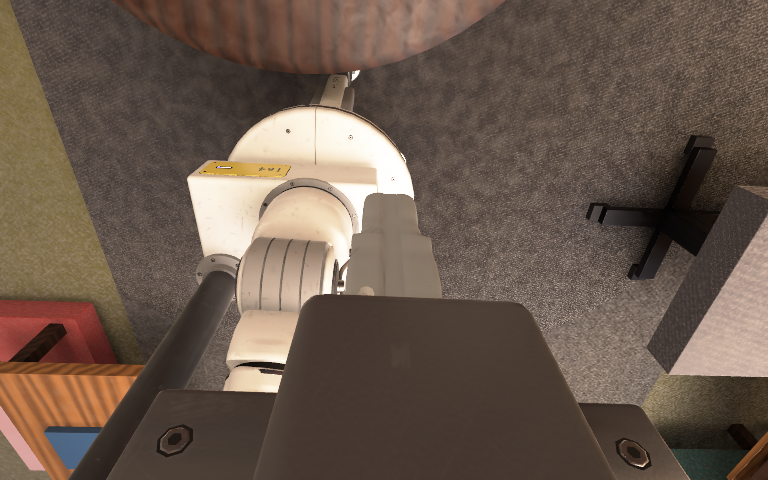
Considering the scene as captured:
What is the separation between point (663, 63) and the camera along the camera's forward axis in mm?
1114

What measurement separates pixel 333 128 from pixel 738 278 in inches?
38.90

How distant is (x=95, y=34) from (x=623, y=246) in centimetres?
185.7

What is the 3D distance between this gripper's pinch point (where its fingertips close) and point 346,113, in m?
0.477

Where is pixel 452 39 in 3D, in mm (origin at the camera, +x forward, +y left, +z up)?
(1074, -195, 572)

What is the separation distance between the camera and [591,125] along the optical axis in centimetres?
120.1

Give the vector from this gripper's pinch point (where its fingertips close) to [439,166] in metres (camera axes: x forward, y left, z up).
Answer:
(1.093, -0.184, 0.233)

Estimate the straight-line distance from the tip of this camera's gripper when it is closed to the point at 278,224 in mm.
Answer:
339

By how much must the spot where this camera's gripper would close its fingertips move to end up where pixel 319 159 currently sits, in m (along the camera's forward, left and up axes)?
(0.437, 0.106, 0.116)

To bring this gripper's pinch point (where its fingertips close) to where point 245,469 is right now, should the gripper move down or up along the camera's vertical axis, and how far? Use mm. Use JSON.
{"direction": "down", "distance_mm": 44}

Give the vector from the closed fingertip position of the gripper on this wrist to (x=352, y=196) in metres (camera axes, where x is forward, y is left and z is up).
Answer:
(0.378, 0.048, 0.050)

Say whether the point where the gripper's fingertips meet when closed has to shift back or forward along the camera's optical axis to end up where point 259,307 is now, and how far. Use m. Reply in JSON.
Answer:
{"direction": "forward", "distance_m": 0.226}

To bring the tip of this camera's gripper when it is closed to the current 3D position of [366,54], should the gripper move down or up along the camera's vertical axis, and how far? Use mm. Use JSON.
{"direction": "up", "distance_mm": 321}

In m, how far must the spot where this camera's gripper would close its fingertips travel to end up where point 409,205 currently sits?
0.017

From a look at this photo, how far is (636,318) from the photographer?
1.612 metres

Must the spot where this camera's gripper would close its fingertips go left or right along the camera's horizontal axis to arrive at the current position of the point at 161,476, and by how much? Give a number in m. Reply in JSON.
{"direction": "left", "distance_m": 0.032}

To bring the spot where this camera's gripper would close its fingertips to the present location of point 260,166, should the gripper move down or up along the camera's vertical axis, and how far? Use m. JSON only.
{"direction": "up", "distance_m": 0.099}

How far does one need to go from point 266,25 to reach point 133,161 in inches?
33.78

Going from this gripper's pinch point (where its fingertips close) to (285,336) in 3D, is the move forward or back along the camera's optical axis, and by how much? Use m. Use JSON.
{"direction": "forward", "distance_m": 0.198}

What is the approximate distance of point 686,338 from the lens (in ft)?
3.236
